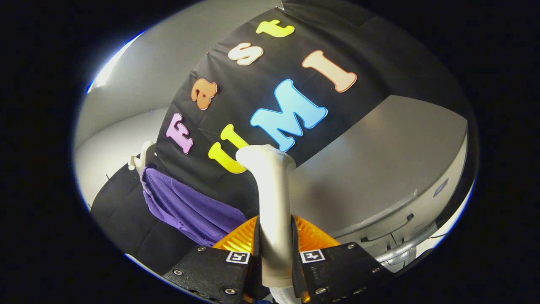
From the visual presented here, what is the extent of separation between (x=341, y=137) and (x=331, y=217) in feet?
0.943

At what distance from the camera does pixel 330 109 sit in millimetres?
604

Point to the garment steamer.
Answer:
(272, 202)

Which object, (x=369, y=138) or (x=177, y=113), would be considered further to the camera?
(x=177, y=113)

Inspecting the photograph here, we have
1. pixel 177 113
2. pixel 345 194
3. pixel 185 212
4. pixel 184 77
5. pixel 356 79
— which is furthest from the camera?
pixel 184 77

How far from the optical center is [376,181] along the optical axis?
18.9 centimetres

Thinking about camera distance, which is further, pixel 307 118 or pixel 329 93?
pixel 307 118

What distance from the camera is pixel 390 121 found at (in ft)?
0.778

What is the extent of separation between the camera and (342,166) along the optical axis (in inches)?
11.89

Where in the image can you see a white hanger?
(141, 158)

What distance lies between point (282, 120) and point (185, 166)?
919mm

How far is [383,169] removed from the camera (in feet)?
0.621

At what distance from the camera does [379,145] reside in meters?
0.234

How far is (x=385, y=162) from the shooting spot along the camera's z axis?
19.4 cm

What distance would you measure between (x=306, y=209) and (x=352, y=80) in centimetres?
65.5

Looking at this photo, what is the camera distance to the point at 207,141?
35.78 inches

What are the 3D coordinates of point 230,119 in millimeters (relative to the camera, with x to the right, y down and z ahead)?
(-278, -274, 812)

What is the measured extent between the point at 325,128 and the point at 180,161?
1165mm

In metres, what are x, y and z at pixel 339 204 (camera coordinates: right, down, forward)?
(0.124, 0.103, 0.229)
